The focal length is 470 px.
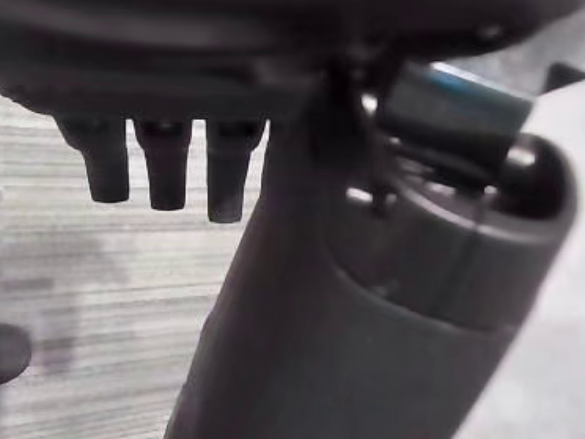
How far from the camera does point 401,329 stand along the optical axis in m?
0.064

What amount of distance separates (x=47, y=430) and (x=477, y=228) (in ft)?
2.061

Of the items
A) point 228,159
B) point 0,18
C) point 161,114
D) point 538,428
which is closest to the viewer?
point 0,18

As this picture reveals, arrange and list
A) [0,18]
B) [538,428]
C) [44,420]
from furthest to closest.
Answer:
[538,428] > [44,420] > [0,18]

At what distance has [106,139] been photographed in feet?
0.416

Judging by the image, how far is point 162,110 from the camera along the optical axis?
7.3cm

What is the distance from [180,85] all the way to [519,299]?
0.052 metres

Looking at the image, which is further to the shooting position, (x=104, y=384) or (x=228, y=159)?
(x=104, y=384)

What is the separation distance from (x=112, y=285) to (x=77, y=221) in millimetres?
94

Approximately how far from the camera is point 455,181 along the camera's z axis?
60 millimetres

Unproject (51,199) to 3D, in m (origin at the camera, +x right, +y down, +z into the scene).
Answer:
(-0.298, -0.025, 0.552)

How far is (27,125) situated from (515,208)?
0.607m

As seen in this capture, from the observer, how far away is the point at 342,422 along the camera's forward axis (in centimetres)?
7.4

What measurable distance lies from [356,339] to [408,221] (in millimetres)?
19

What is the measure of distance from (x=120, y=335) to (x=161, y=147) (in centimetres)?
49.7

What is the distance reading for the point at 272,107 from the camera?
6.8cm

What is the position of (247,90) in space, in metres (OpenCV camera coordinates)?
(-0.006, -0.018, 0.065)

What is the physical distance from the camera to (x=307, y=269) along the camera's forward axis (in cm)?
6.4

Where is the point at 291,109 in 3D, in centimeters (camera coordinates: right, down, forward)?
(0.0, -1.5, 6.7)

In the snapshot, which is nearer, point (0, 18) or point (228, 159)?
point (0, 18)

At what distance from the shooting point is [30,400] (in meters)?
0.531

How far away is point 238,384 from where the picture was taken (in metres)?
0.080

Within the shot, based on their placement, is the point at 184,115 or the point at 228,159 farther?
the point at 228,159
